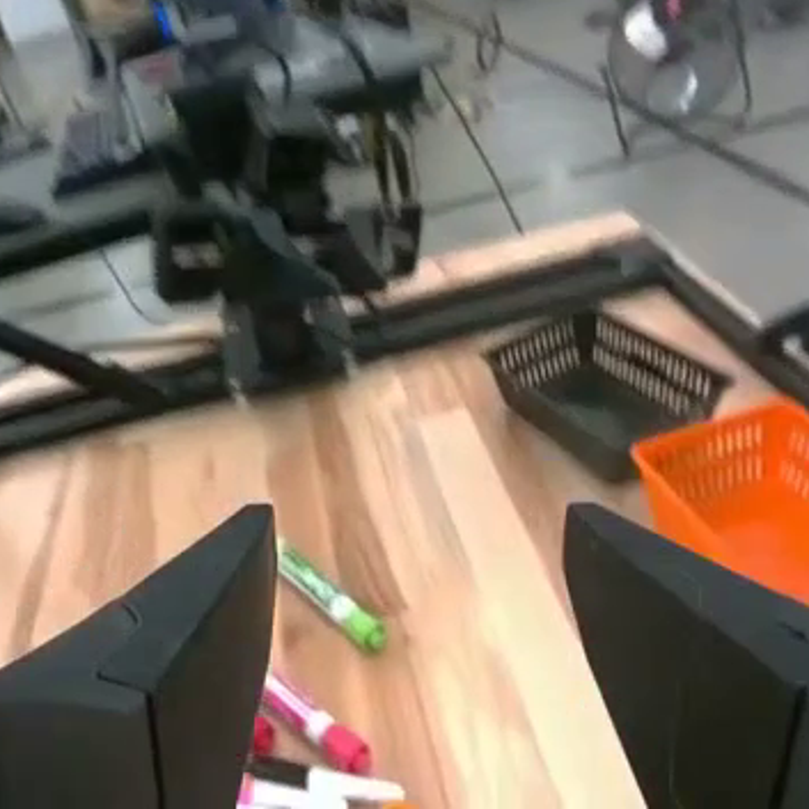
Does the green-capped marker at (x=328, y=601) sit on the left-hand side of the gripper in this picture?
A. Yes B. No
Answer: A. Yes
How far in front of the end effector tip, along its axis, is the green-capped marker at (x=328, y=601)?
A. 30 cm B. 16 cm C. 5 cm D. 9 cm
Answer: A. 30 cm
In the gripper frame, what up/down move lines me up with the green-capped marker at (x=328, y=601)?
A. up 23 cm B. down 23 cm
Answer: B. down 23 cm
